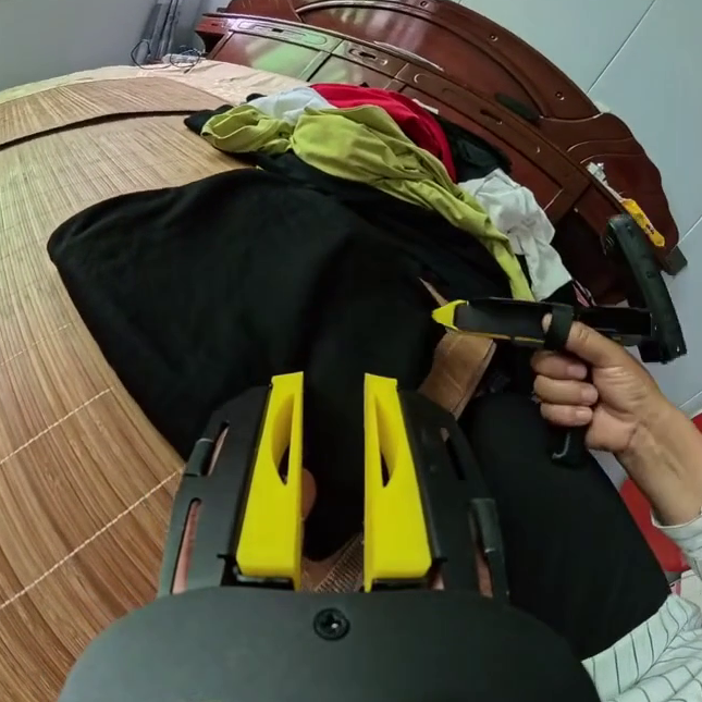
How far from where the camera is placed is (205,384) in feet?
0.583

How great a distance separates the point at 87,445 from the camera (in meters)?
0.138

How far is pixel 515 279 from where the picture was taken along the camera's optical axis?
1.627 feet

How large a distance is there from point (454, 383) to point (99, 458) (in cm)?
31.7

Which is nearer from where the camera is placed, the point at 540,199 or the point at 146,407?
the point at 146,407

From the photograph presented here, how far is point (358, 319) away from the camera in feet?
0.808

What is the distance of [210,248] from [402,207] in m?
0.331

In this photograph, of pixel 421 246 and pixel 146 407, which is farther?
pixel 421 246

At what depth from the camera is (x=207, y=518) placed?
0.206ft

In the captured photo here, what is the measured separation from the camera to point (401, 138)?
17.69 inches

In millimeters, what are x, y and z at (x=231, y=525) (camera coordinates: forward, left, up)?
(62, 28, -41)

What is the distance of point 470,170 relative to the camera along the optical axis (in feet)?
1.796

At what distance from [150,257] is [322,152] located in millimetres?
352

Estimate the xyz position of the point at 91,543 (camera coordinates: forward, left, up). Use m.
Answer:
(0.108, 0.141, -0.101)

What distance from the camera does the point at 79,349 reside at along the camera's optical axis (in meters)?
0.169

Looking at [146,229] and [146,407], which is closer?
[146,407]

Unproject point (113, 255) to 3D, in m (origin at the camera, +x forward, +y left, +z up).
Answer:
(0.196, 0.187, 0.082)

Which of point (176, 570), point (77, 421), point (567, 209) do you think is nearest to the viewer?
point (176, 570)

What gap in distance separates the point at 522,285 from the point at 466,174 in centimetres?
25.1

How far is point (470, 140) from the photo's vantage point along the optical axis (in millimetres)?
589

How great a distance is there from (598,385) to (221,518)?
0.254 metres

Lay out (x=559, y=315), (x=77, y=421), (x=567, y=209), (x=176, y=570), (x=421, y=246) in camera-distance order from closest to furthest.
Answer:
1. (x=176, y=570)
2. (x=77, y=421)
3. (x=559, y=315)
4. (x=421, y=246)
5. (x=567, y=209)

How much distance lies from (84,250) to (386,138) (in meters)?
0.453
